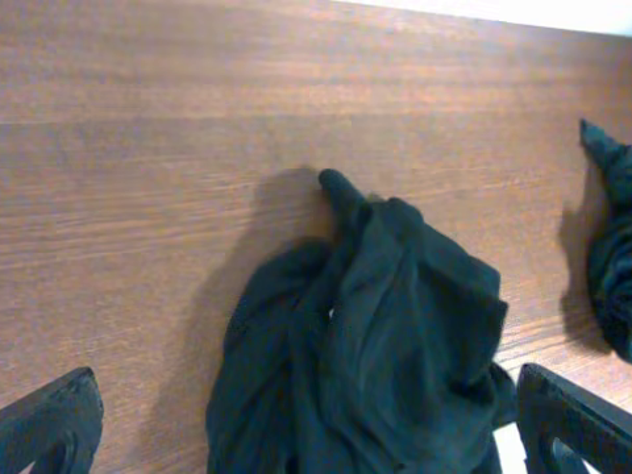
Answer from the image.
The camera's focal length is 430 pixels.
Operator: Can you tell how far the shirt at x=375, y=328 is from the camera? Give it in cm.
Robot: 27.1 cm
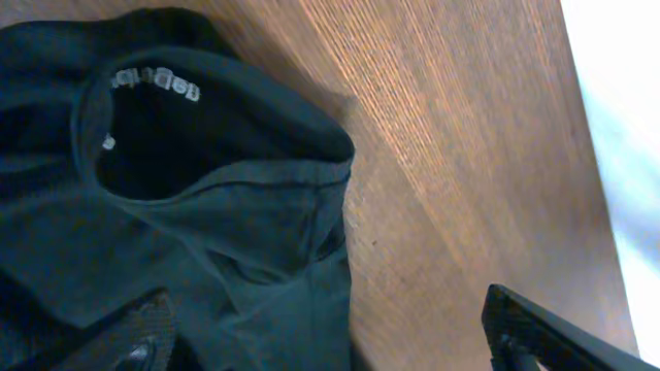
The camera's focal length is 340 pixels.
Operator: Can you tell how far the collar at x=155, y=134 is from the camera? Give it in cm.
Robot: 15.6 cm
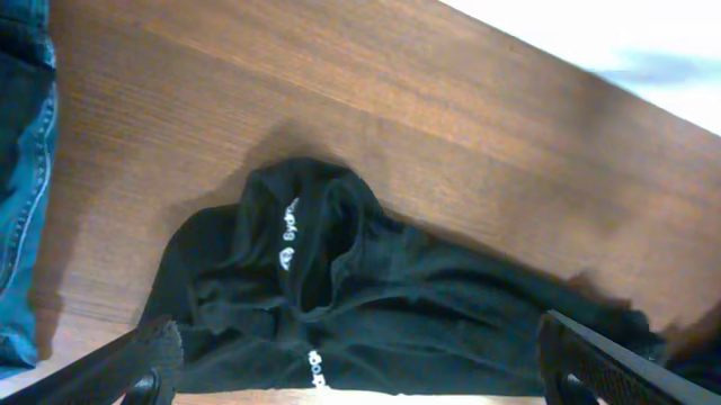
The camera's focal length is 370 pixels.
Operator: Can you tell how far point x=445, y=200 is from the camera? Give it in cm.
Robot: 42.2 cm
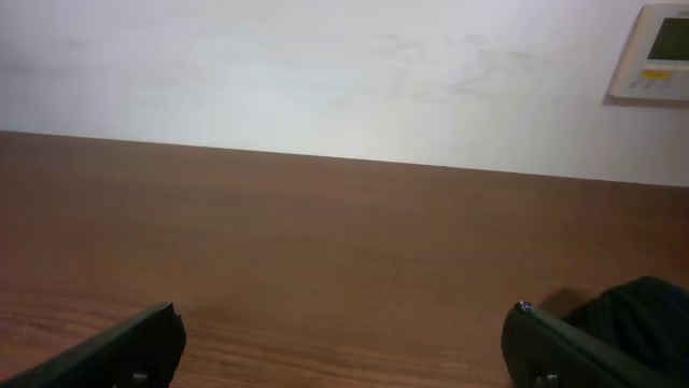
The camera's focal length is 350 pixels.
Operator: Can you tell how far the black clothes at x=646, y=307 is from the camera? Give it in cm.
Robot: 25.5 cm
